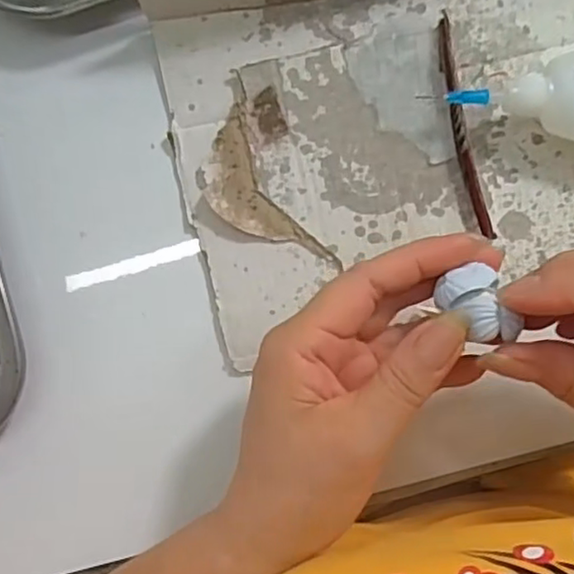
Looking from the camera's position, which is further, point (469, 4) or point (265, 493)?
point (469, 4)

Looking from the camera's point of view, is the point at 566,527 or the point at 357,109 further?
the point at 357,109

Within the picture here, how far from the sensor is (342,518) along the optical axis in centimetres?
21.7

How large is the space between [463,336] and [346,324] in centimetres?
4.1

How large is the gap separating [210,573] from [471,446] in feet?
0.44

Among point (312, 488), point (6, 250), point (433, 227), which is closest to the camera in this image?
point (312, 488)

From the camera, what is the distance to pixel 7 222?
12.61 inches

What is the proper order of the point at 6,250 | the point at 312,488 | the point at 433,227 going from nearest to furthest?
the point at 312,488
the point at 433,227
the point at 6,250

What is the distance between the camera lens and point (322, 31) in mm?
297

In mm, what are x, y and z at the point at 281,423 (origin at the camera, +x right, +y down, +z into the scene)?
(-2, 47, 219)

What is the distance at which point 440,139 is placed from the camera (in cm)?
29.0

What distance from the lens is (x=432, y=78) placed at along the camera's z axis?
29.0 centimetres

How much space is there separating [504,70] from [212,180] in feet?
0.47

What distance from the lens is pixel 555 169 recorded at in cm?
29.0

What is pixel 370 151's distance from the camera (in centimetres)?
29.3

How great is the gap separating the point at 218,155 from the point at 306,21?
0.240 ft

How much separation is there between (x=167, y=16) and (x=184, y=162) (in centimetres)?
6.6

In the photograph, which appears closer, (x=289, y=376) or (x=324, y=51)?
(x=289, y=376)

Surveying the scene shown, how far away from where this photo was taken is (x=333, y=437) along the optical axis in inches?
8.24

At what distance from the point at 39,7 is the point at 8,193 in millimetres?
88

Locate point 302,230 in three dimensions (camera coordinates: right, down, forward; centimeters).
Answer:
(0.7, -2.6, 29.4)

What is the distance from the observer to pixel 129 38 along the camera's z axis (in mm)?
316

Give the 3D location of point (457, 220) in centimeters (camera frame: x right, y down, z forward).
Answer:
(7.7, -3.0, 28.7)
